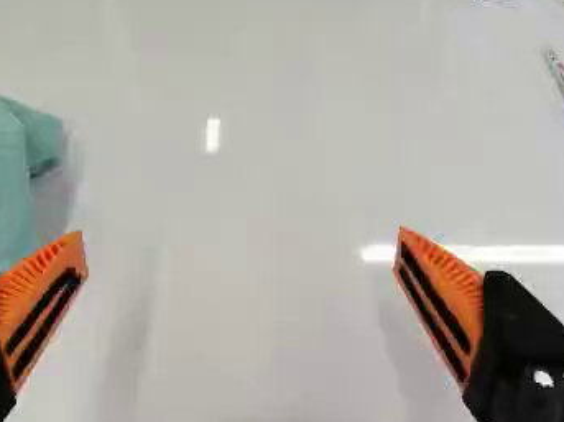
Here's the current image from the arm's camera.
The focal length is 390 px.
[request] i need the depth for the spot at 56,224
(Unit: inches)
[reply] around 10.8 in
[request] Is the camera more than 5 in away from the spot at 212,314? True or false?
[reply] true
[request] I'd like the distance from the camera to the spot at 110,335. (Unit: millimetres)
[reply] around 239 mm
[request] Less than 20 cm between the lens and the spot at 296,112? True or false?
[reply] false
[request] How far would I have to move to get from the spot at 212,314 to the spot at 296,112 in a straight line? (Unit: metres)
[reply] around 0.196 m
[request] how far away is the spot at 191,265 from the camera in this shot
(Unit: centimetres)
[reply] around 26.8 cm
